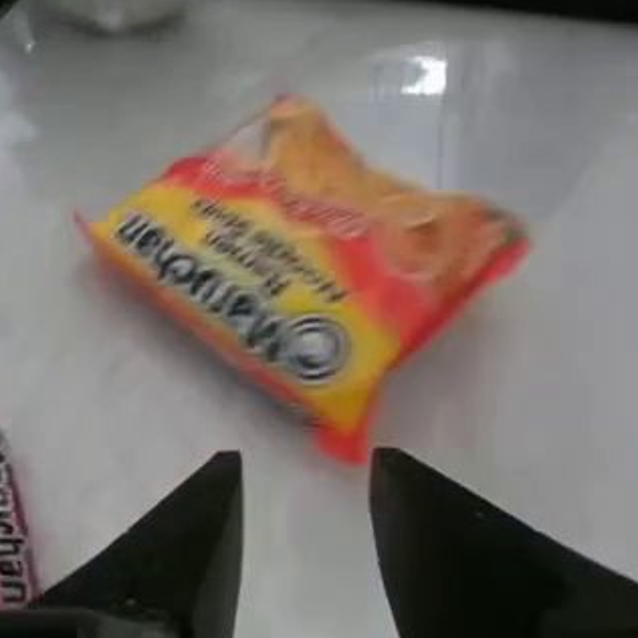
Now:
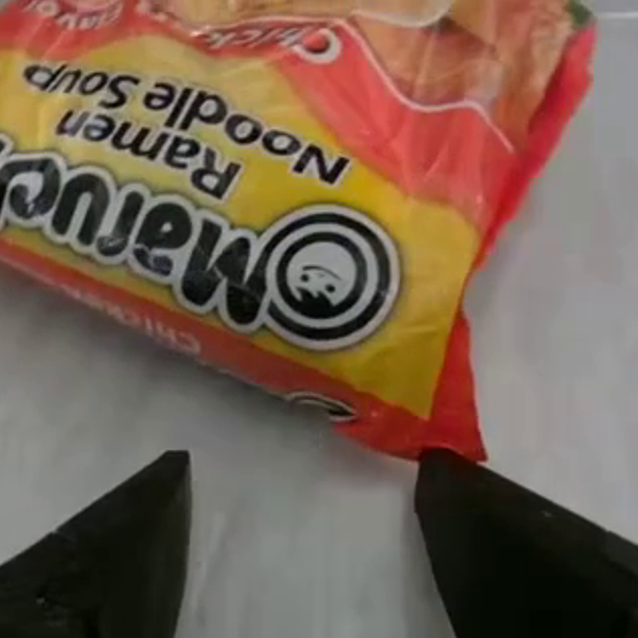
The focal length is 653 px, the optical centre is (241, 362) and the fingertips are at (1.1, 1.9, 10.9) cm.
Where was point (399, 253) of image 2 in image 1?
[354, 347]
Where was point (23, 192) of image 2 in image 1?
[178, 270]
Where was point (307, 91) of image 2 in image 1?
[335, 252]
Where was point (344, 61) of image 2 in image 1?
[359, 240]
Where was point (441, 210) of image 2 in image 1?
[383, 330]
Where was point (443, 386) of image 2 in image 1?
[362, 418]
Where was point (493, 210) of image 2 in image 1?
[413, 337]
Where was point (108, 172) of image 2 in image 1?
[223, 270]
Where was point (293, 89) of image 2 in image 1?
[328, 249]
